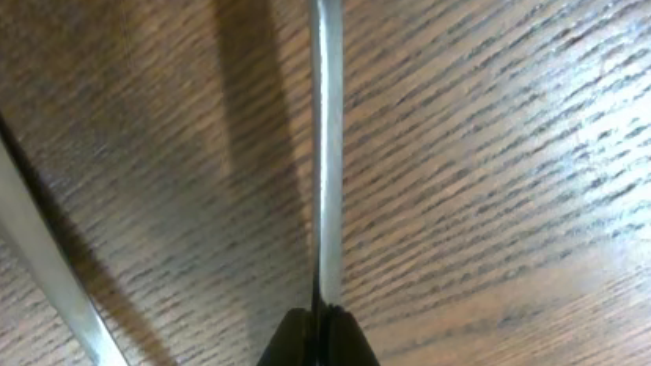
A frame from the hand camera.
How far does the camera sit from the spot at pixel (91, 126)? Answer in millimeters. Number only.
89
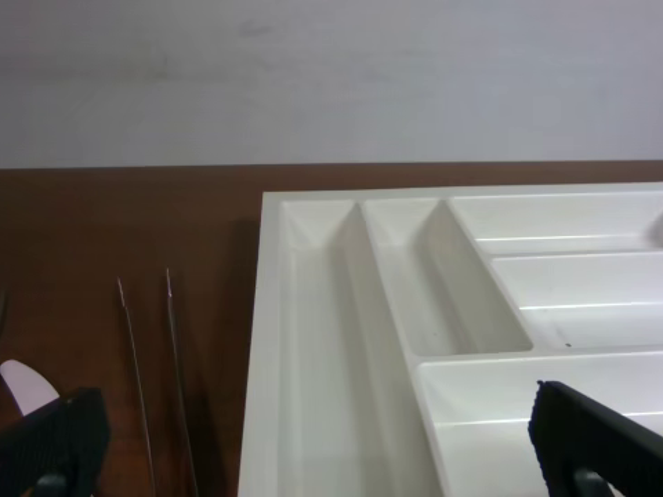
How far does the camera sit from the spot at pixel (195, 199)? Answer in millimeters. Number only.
522
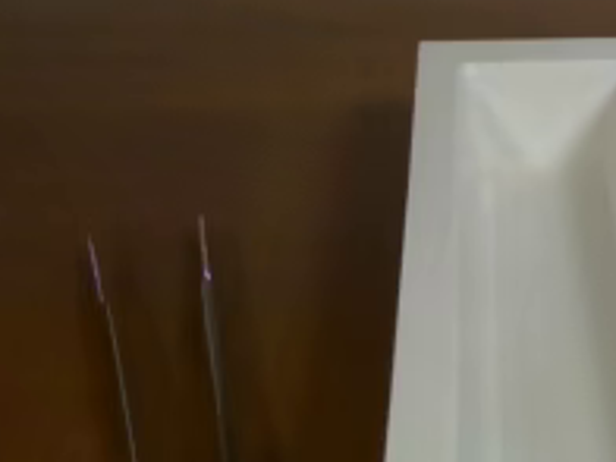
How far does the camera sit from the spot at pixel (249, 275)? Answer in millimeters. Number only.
398
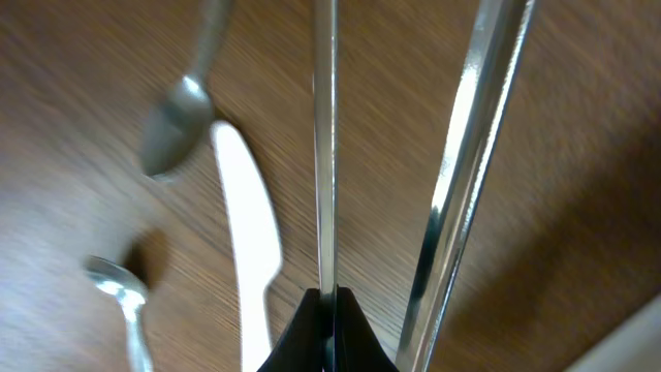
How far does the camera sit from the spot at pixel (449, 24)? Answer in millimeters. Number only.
136
